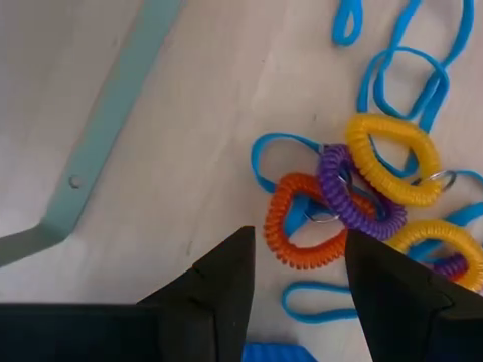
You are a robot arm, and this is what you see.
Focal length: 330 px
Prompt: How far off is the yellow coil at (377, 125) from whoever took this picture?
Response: about 16.3 cm

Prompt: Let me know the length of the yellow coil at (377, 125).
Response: about 5.8 cm

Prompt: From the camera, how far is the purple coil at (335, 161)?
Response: about 15.6 cm

